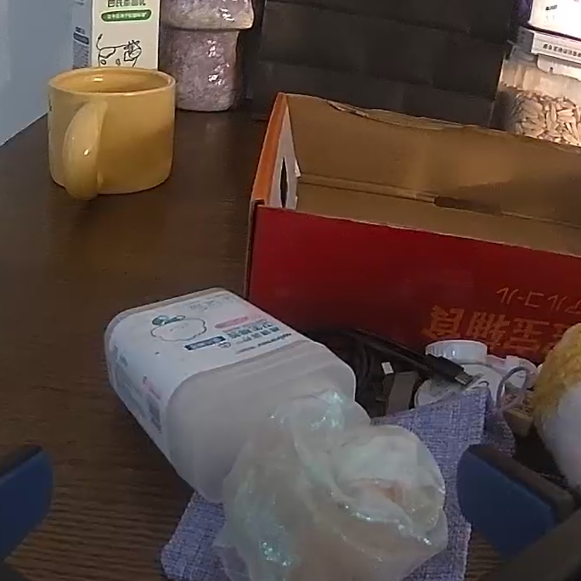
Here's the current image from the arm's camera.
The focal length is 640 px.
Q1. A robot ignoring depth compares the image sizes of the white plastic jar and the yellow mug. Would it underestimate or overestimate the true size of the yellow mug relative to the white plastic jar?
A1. underestimate

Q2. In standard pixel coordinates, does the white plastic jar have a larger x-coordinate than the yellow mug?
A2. yes

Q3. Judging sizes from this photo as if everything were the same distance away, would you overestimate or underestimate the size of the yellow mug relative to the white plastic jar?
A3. underestimate

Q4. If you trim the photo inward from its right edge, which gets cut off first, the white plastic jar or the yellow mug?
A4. the white plastic jar

